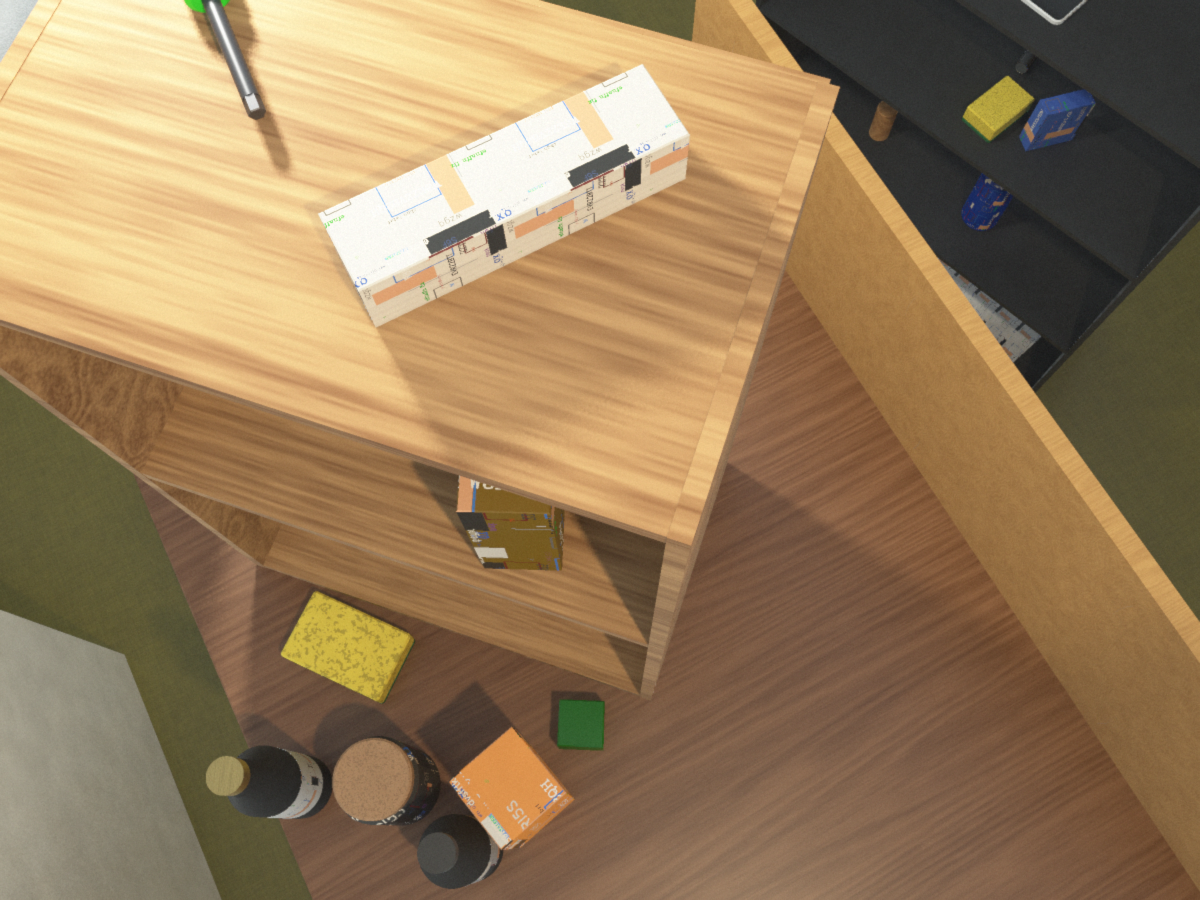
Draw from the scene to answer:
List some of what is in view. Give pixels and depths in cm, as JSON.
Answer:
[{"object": "bottle", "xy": [457, 852], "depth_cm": 87.2}, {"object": "sponge", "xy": [348, 647], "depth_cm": 111.4}]

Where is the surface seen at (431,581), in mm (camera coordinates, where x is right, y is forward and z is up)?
(-174, 1155, -136)

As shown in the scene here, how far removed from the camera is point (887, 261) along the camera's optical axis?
1.038 meters

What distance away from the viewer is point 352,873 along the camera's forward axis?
1.075 metres

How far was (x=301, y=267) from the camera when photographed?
565 mm

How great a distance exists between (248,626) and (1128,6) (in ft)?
4.365

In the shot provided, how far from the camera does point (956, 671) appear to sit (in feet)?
3.705

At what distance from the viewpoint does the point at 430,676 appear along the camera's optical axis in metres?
1.135

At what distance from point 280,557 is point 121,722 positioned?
848 millimetres

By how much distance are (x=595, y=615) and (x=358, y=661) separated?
381mm

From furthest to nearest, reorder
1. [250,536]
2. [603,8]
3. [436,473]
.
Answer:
[603,8], [250,536], [436,473]

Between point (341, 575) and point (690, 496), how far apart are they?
2.348 ft

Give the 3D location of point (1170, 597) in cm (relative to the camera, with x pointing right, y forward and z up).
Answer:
(45.5, 89.1, -11.8)

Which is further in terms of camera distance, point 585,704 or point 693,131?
point 585,704

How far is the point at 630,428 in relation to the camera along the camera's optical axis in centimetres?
53.5

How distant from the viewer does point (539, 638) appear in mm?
1134

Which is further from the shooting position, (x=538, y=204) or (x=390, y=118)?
(x=390, y=118)

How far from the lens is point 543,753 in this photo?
1109 millimetres
